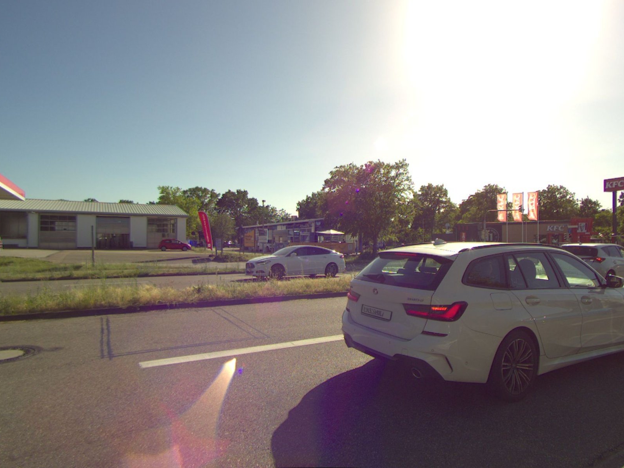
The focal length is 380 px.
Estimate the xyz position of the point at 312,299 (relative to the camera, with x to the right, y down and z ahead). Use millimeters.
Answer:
(14, 1485, 9049)

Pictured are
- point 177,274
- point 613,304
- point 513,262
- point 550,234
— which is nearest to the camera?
point 513,262

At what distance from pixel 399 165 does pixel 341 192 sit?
5606 millimetres

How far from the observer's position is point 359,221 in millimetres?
32418

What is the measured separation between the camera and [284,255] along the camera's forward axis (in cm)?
1682

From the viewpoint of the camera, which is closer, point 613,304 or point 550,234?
point 613,304

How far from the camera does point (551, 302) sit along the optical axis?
388 centimetres

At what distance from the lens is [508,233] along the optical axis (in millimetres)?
74232

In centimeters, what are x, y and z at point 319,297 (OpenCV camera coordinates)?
(18, 148, 928)

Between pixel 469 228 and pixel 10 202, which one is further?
pixel 469 228

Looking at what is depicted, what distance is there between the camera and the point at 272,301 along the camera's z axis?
883cm

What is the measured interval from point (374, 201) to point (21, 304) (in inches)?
1193

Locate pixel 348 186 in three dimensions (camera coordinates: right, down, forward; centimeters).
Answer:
(330, -409, 3417)

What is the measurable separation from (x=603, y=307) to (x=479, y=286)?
81.5 inches

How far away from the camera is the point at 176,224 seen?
5517 cm

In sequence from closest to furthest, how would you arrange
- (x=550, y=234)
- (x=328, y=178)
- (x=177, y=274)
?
(x=177, y=274)
(x=328, y=178)
(x=550, y=234)

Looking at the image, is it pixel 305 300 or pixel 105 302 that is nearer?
pixel 105 302

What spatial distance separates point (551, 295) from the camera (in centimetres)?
391

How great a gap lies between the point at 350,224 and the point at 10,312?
2728 cm

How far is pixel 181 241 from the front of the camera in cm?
4960

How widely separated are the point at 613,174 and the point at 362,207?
74153 millimetres

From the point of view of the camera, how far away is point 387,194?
33.1 meters

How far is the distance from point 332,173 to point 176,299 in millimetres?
27408
